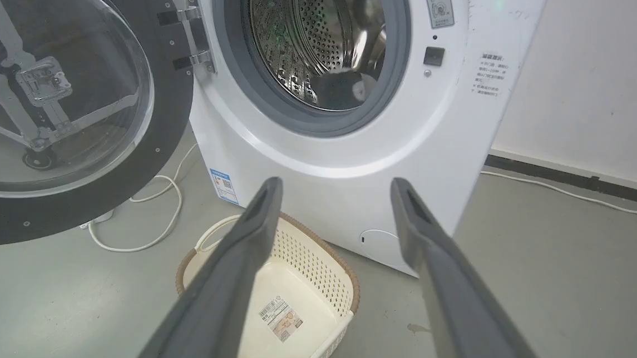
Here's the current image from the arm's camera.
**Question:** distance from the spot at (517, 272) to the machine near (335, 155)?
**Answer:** 52.5 centimeters.

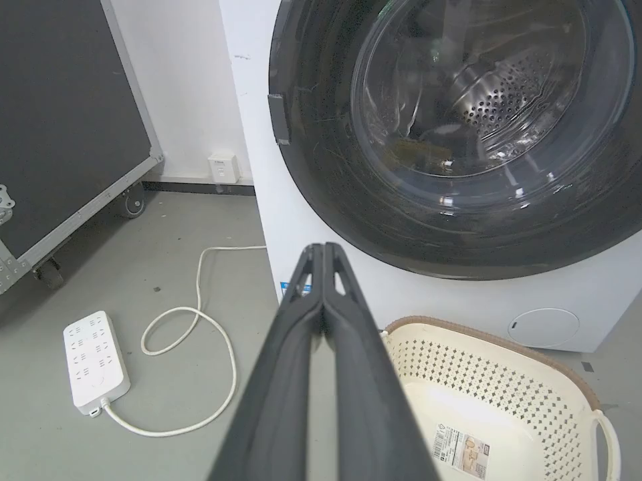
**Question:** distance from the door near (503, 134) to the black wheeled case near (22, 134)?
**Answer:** 97.2 centimeters.

